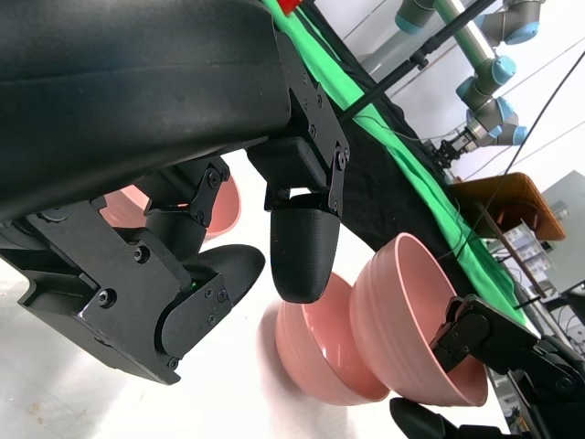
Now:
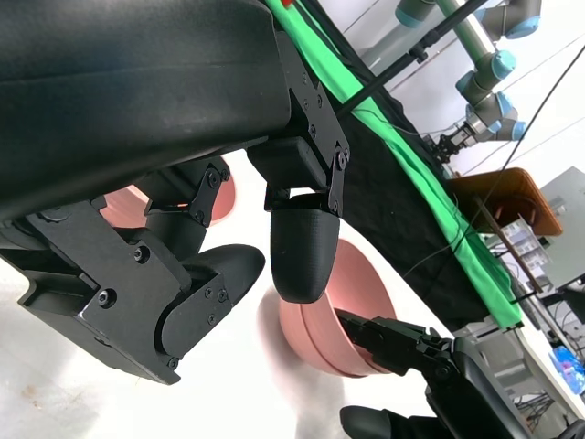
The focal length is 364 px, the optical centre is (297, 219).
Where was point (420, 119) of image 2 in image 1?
[421, 124]
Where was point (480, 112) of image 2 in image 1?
[480, 117]
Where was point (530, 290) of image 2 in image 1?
[533, 295]
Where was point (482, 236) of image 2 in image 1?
[484, 241]
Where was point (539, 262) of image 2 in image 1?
[542, 267]
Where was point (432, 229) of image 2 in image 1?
[435, 234]
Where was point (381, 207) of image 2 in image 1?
[383, 213]
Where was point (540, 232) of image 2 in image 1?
[543, 237]
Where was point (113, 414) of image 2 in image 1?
[118, 430]
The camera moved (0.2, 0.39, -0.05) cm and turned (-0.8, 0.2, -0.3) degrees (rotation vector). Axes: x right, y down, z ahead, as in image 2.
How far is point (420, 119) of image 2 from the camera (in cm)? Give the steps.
Match in image 1: (421, 124)
Lens distortion: small
With the camera's turn undone = (421, 124) rotated by (0.8, -0.2, 0.3) degrees = (421, 119)
Shift in x = 421 - 420 = 1 px, too small to triangulate
Depth by eye: about 199.1 cm
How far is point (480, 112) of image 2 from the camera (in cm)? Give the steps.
Match in image 1: (480, 117)
Lens distortion: small
With the camera's turn undone = (480, 117) rotated by (0.8, -0.2, 0.3) degrees = (480, 113)
Shift in y = 113 - 112 = 1 px, too small to triangulate
Depth by eye: about 120.0 cm
